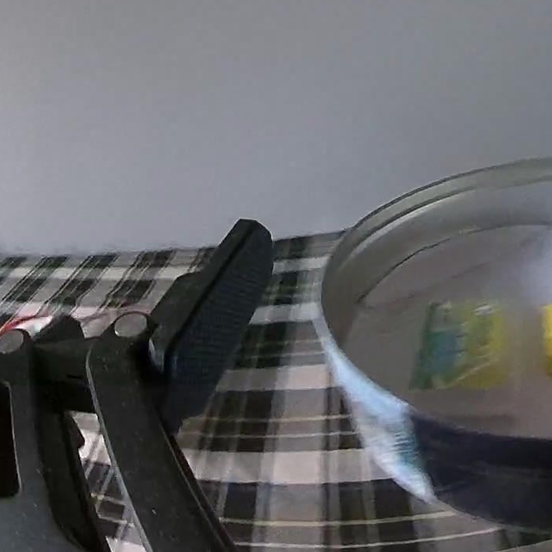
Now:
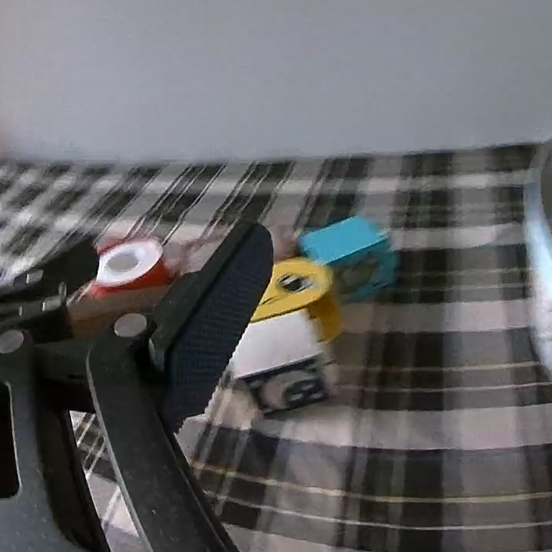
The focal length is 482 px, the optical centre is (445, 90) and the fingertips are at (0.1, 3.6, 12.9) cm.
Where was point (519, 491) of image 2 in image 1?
[315, 519]
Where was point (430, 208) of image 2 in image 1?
[280, 287]
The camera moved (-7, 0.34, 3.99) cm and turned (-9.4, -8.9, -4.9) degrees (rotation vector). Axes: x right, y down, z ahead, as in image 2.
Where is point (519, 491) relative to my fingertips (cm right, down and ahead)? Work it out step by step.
In image 1: (315, 519)
Lens distortion: too large to triangulate
Depth by eye ≈ 12.6 cm
Right of the camera ≈ 2.7 cm
Down from the camera ≈ 14.4 cm
Offset = (right, down, depth) − fingertips = (2.7, 14.4, 12.6) − (0.1, 3.6, 12.9) = (2.6, 10.8, -0.3) cm
Would the fingertips close on that exact spot? no
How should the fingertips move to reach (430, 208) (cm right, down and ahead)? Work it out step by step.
In image 1: (280, 287)
Lens distortion: too large to triangulate
Depth by eye ≈ 32.0 cm
Right of the camera ≈ -1.0 cm
Down from the camera ≈ 8.0 cm
Offset = (right, down, depth) − fingertips = (-1.0, 8.0, 32.0) − (0.1, 3.6, 12.9) = (-1.1, 4.4, 19.1) cm
Would the fingertips close on that exact spot? no
